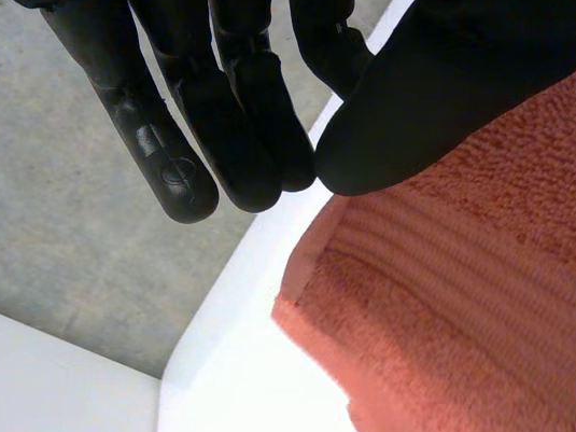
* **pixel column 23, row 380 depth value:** 444 millimeters
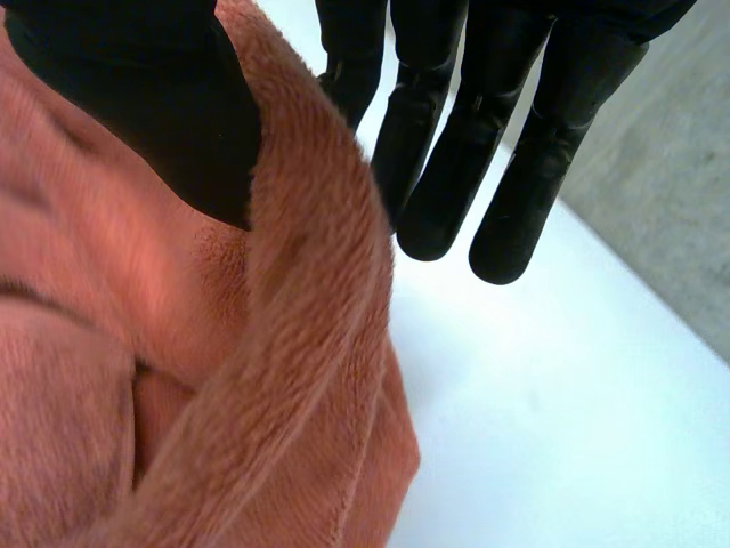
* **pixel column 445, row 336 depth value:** 382 millimeters
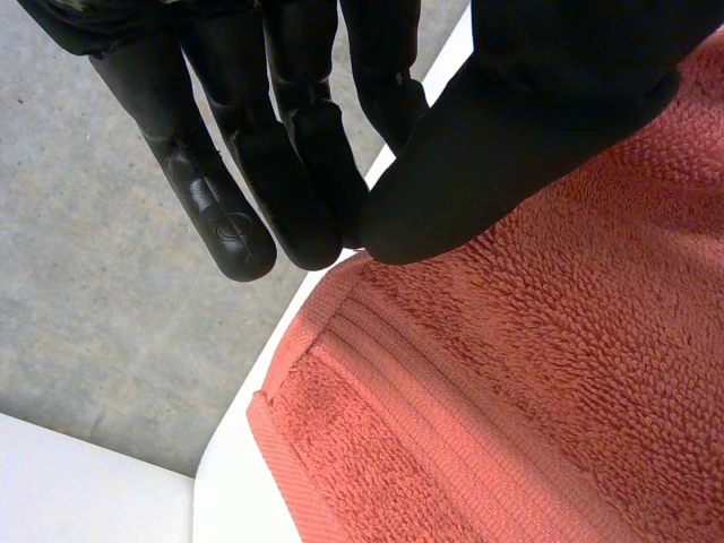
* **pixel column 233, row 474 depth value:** 456 millimeters
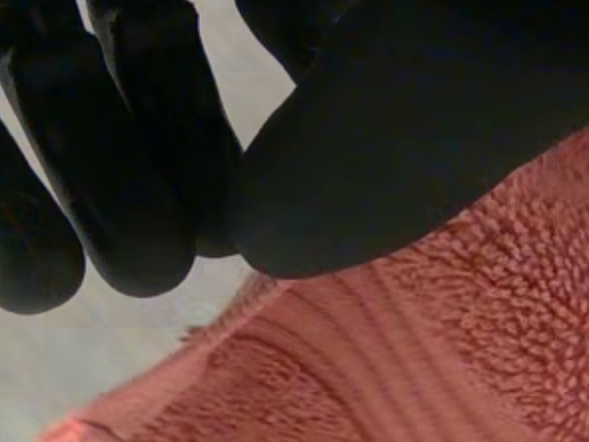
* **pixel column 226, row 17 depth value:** 579 millimeters
